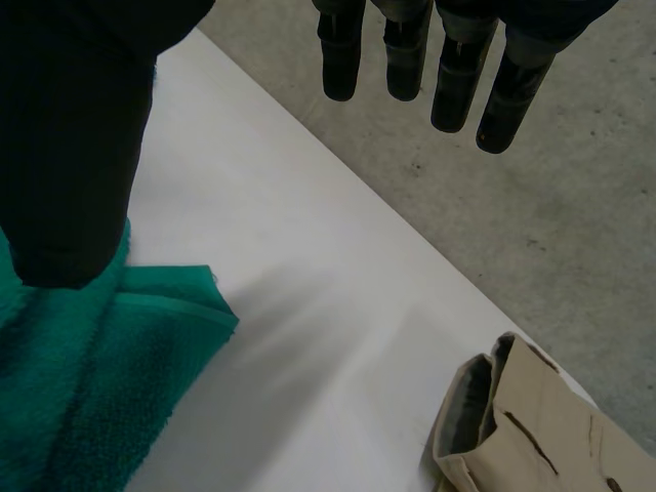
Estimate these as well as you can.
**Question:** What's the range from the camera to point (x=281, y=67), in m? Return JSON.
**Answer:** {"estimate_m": 0.702}

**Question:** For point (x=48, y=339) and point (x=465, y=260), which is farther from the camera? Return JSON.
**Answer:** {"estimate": "point (x=465, y=260)"}

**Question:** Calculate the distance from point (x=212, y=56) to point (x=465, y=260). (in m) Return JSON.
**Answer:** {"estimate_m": 0.532}

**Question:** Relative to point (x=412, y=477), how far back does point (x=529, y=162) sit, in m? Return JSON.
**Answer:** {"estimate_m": 0.305}

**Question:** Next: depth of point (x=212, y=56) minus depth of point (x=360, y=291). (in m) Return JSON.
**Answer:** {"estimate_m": 0.274}

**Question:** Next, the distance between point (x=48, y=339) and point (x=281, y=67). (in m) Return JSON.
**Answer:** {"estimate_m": 0.629}

